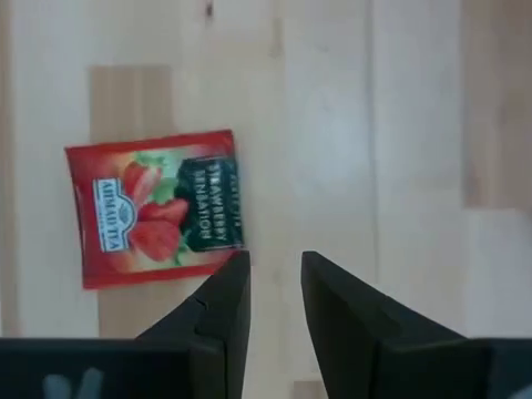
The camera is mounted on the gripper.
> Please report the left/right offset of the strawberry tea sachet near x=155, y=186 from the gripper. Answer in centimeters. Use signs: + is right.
-5.0
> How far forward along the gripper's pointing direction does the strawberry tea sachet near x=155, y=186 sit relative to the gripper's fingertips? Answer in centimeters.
6.0
